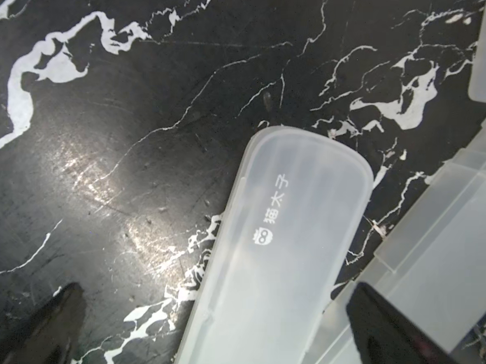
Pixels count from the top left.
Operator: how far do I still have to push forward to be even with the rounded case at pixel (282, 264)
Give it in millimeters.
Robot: Still 47 mm.
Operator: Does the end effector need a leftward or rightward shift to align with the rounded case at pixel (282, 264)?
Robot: right
